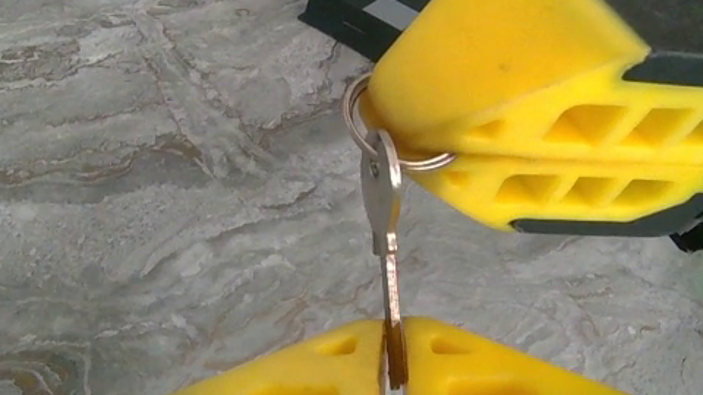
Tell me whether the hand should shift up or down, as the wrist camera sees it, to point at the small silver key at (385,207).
up
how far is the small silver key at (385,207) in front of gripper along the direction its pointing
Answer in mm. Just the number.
7
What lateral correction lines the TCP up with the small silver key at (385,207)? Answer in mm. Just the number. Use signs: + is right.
-1
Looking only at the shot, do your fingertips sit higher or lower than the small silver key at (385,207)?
lower
